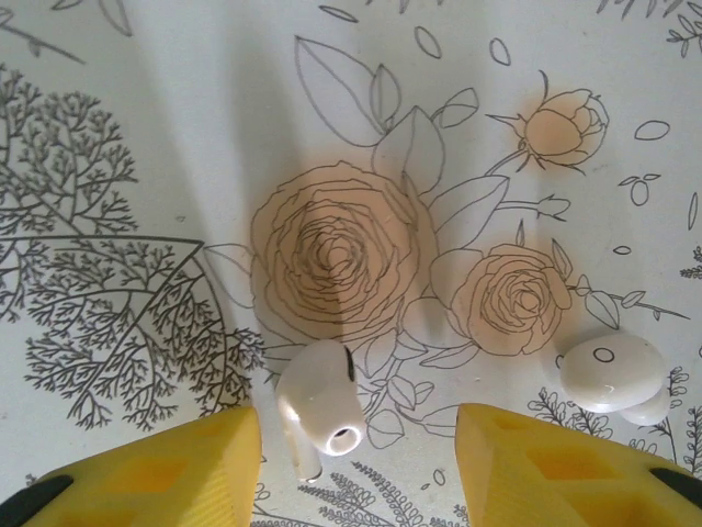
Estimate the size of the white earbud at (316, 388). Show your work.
Actual size ≈ 2.3 cm
Edge pixels: (306, 348), (334, 456)
Apparent size = sqrt((334 - 306)^2 + (456 - 348)^2) = 112 px
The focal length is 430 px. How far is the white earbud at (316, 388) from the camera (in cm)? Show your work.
Distance = focal length * actual size / apparent size = 430 * 2.3 / 112 = 8.8 cm
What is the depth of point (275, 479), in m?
0.10
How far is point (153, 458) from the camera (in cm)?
7.0
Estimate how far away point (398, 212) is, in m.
0.09
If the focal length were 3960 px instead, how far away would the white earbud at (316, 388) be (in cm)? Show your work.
Distance = focal length * actual size / apparent size = 3960 * 2.3 / 112 = 81.3 cm
